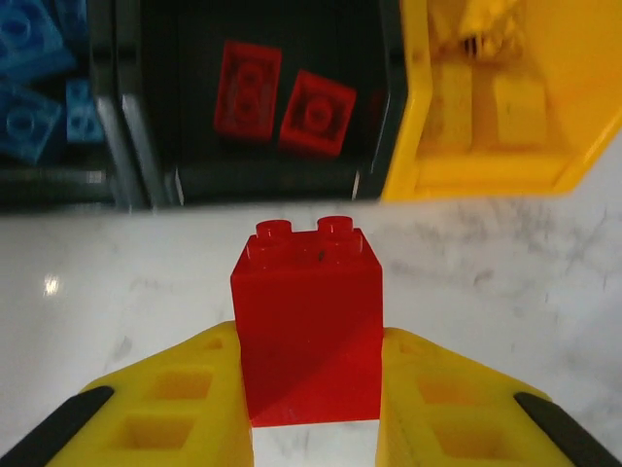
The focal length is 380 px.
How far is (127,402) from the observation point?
0.06 metres

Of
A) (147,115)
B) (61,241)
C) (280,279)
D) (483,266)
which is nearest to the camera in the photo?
(280,279)

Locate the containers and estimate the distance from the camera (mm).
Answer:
(263,186), 196 mm

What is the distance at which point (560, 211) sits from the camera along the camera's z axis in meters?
0.26

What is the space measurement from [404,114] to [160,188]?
0.391 ft

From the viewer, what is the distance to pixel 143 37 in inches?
5.98

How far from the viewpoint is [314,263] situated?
7.9cm

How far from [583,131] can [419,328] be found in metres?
0.14

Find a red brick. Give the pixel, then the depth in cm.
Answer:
[306, 293], 7.7 cm

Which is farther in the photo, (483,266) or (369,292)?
(483,266)

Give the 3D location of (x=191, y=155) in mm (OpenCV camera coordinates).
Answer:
(-68, -44, 219)

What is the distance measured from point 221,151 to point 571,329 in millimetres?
257

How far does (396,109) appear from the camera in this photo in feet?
0.56

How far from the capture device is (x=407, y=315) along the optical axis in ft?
0.78

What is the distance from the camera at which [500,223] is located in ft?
0.83

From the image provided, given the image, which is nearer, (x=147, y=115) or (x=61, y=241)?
(x=147, y=115)

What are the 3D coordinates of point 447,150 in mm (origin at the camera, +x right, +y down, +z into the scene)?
(74, -44, 205)

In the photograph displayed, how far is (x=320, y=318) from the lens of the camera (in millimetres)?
78
